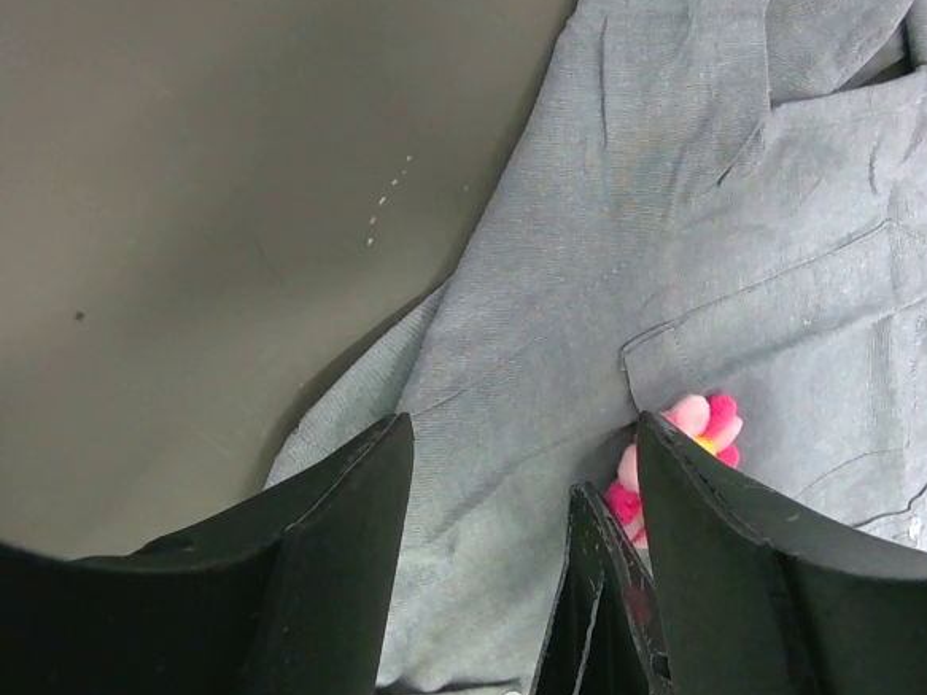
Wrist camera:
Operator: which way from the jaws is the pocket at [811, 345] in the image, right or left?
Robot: Right
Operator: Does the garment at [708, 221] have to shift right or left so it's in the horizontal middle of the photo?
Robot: Left
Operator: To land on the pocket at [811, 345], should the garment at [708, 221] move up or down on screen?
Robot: Down
